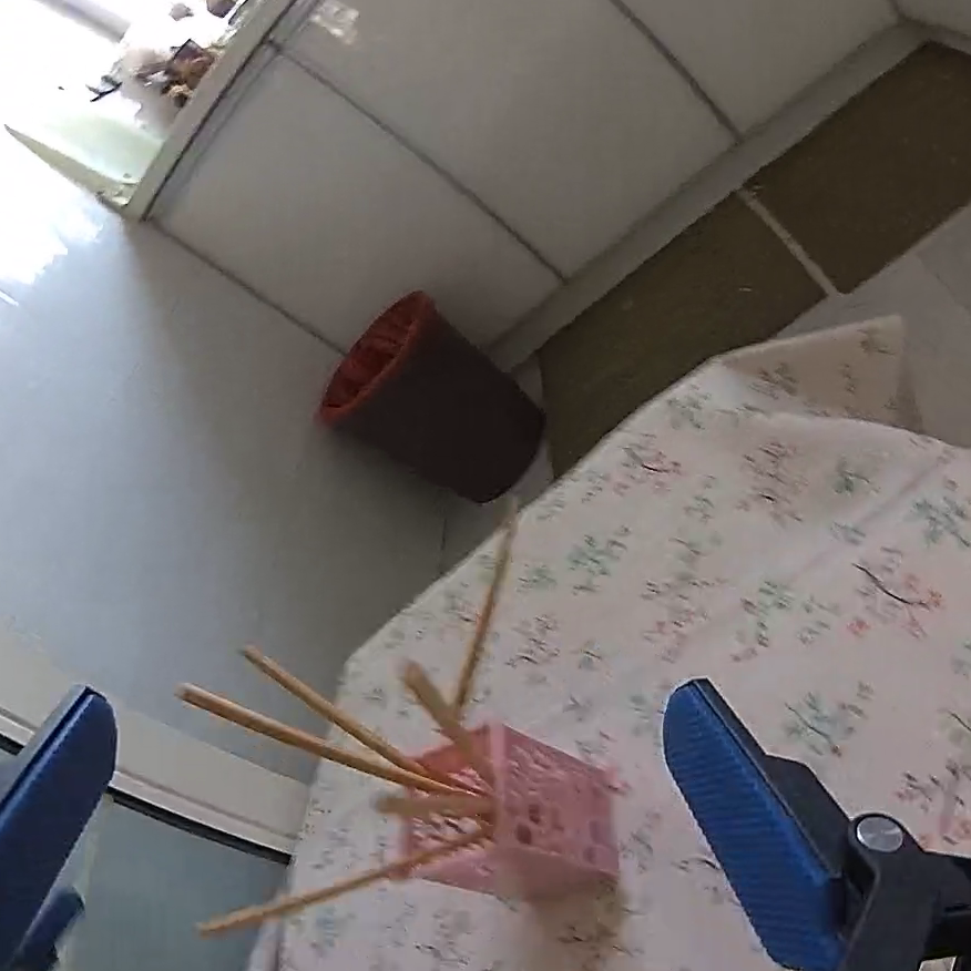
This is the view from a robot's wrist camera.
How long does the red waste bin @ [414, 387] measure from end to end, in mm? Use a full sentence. The estimated length of the red waste bin @ [414, 387] is 366 millimeters.
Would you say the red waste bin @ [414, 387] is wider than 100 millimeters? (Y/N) Y
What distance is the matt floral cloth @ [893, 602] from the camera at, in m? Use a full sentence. The camera sees the matt floral cloth @ [893, 602] at a depth of 0.272 meters.
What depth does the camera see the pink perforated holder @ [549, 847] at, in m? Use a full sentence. The z-distance from the camera to the pink perforated holder @ [549, 847] is 0.301 meters.
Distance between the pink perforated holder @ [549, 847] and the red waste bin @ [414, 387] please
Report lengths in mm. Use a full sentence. The red waste bin @ [414, 387] lies at a distance from the pink perforated holder @ [549, 847] of about 773 millimeters.
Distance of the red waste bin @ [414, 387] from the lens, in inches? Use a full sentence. The red waste bin @ [414, 387] has a depth from the camera of 39.1 inches.
